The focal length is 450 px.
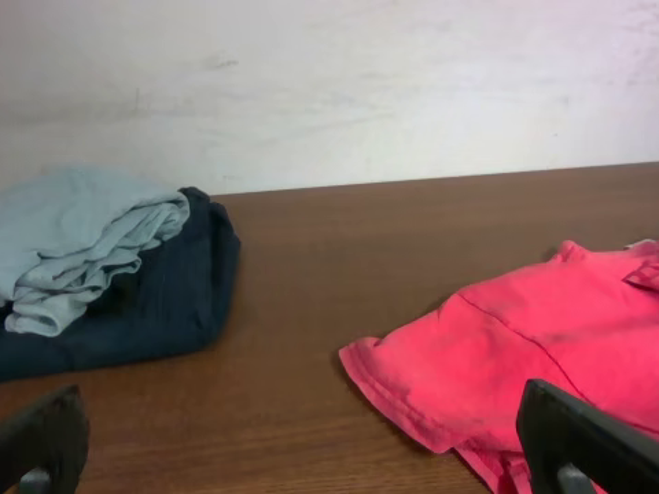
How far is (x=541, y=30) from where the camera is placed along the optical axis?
0.561 metres

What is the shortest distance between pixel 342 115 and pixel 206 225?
0.787 feet

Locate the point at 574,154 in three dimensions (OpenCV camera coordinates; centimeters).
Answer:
(35.0, -13.3, 65.3)

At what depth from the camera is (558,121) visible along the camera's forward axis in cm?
62.4

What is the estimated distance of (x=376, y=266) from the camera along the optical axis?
0.450 meters

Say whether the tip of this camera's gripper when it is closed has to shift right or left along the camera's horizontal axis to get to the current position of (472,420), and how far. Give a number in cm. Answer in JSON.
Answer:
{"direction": "right", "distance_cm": 9.1}

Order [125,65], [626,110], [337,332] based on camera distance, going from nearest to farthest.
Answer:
[337,332] < [125,65] < [626,110]

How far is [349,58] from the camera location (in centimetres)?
54.6

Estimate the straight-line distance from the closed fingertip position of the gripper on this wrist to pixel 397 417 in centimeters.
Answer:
20.6

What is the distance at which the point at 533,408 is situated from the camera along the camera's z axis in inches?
3.62

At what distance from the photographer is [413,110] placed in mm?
590

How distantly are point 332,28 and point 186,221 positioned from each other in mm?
290

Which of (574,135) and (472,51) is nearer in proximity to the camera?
(472,51)

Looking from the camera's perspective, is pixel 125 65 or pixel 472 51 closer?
pixel 125 65

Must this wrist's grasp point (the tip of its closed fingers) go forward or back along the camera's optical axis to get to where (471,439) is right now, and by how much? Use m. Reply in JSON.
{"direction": "forward", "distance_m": 0.166}

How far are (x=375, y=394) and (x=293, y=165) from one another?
1.250 feet

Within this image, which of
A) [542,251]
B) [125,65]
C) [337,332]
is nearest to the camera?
[337,332]

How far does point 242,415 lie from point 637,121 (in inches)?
26.12

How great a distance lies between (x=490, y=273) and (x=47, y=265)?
1.239 feet

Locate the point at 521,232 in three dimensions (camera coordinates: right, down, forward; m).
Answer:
(0.210, -0.016, 0.500)

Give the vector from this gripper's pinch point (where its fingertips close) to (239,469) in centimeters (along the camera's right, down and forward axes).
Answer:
(-4.8, 9.9, 16.6)

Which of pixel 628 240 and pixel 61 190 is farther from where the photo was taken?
pixel 628 240

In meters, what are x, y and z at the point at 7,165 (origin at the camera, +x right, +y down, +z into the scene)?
(-0.418, -0.106, 0.552)

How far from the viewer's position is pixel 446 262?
0.452 meters

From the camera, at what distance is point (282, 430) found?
0.937 feet

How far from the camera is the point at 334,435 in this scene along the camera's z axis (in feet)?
0.923

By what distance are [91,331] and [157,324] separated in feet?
0.152
